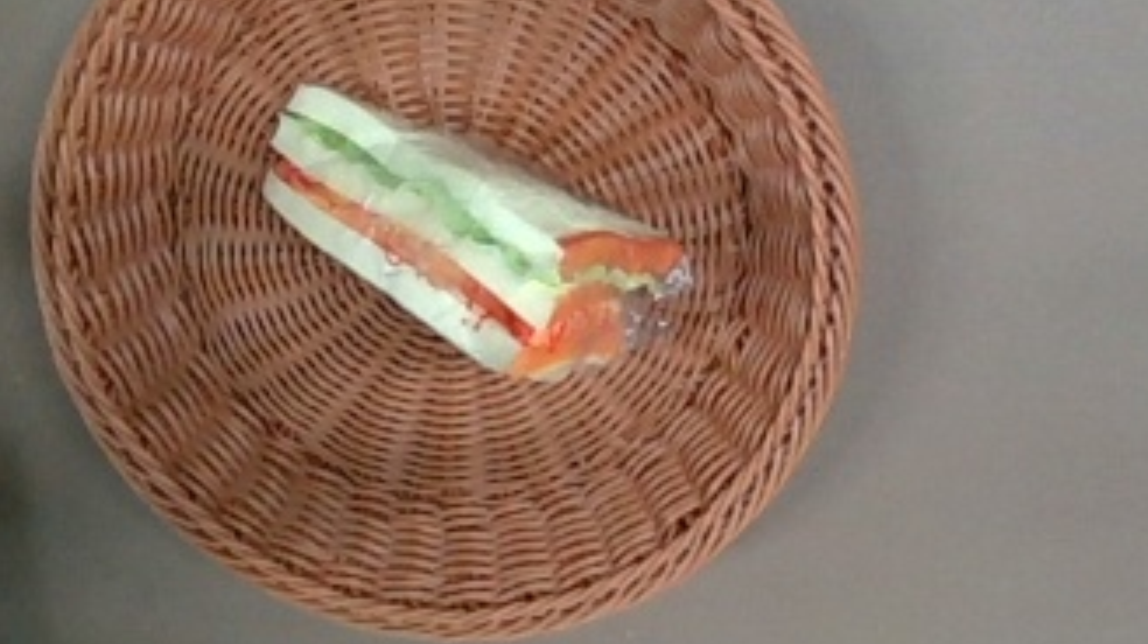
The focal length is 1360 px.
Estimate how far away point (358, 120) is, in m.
0.495
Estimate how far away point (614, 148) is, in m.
0.510
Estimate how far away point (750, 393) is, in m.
0.507
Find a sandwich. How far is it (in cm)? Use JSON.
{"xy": [530, 274], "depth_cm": 45.2}
